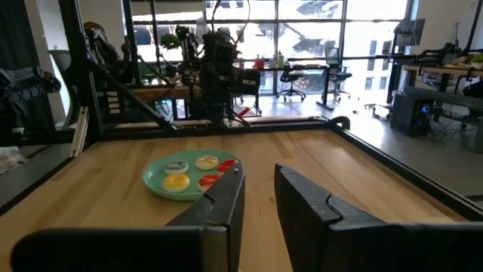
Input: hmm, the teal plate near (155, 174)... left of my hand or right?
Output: left
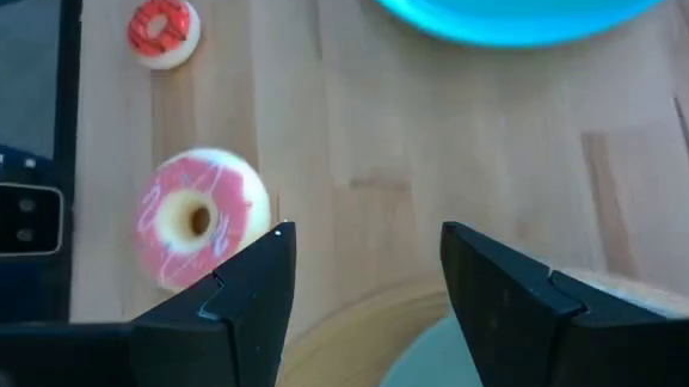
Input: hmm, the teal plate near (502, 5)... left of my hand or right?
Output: right
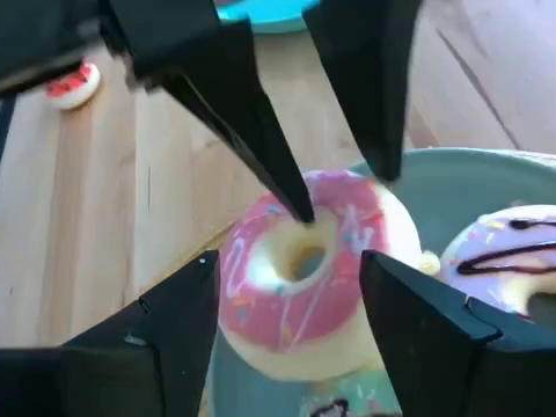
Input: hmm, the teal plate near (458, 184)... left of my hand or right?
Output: right
